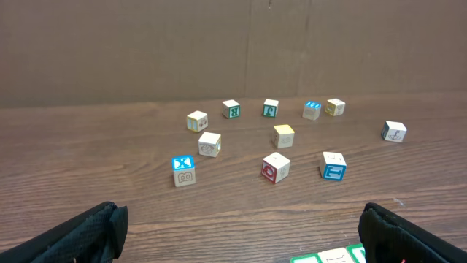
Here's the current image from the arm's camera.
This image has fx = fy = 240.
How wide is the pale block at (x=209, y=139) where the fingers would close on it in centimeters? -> 3.6 cm
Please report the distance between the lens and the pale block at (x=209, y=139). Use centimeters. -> 39.4 cm
